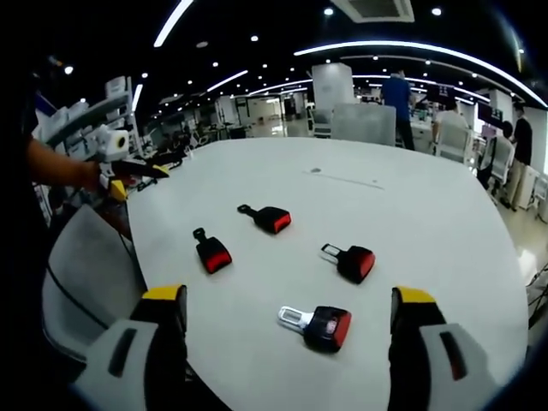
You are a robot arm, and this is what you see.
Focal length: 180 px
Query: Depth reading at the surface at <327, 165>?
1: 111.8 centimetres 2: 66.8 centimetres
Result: 2
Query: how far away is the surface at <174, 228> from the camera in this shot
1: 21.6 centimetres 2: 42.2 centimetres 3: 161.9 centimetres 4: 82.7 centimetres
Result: 2
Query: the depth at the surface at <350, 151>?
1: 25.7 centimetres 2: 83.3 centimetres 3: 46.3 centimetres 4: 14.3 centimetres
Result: 2
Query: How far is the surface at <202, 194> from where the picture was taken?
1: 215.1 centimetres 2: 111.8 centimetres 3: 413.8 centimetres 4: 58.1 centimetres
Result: 4
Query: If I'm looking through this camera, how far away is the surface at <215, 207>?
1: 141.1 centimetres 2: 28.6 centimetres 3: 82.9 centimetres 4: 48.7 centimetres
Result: 4
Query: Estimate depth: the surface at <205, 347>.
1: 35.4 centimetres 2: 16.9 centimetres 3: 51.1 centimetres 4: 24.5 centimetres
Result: 2
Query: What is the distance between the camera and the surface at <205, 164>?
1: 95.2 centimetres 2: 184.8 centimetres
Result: 1
